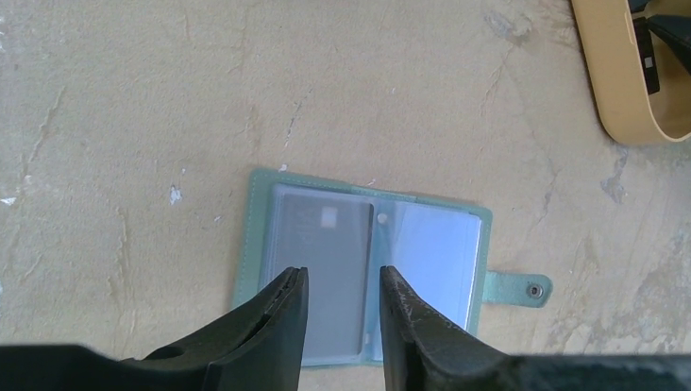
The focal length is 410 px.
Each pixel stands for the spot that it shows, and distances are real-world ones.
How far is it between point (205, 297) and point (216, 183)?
0.189 ft

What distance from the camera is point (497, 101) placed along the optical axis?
28.4 cm

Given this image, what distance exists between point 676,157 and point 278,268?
15.60 inches

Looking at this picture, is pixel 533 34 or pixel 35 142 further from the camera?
pixel 533 34

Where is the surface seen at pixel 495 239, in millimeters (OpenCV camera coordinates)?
(106, 31, 280)

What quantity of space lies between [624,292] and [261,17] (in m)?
0.36

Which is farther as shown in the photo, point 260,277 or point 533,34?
point 533,34

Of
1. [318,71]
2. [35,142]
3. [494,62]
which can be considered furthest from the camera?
[494,62]

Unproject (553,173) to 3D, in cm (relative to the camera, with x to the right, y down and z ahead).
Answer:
(16.1, -1.7, 30.6)

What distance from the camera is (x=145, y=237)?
7.69 inches

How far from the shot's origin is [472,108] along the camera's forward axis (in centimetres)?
27.5

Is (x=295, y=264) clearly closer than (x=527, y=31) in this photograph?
Yes

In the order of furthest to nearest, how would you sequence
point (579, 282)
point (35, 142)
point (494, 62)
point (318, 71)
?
point (579, 282) > point (494, 62) > point (318, 71) > point (35, 142)

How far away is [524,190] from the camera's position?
0.961ft

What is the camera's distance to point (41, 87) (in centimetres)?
18.1

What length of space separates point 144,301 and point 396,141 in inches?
6.39

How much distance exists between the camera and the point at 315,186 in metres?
0.23

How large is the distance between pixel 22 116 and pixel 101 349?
0.11 metres

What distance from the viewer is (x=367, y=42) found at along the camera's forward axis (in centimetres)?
24.4

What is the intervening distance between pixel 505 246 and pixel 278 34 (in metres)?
0.20

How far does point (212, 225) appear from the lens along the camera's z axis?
0.680 ft

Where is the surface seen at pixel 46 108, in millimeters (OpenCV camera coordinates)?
(-129, -38, 181)

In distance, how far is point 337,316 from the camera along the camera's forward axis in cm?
22.0
